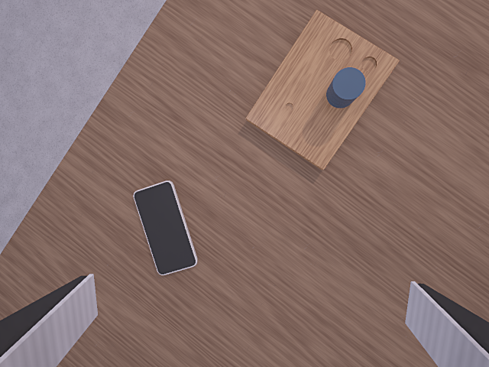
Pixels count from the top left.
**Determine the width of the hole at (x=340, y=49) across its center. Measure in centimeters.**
3.4

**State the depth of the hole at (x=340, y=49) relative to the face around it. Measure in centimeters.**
0.5

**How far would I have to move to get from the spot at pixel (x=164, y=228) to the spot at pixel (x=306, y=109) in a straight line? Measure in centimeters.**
30.8

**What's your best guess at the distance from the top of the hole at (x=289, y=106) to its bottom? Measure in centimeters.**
0.4

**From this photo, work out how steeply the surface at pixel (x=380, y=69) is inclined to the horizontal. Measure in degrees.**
1

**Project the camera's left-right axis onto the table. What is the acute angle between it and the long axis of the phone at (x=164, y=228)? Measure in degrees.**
72

